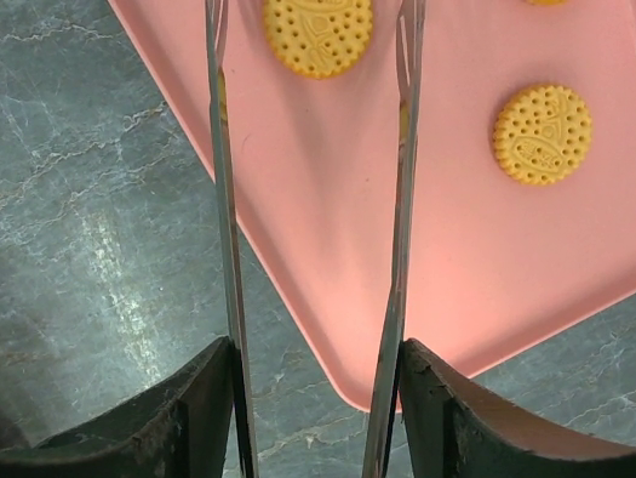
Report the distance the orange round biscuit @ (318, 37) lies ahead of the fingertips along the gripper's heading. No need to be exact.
0.14 m.
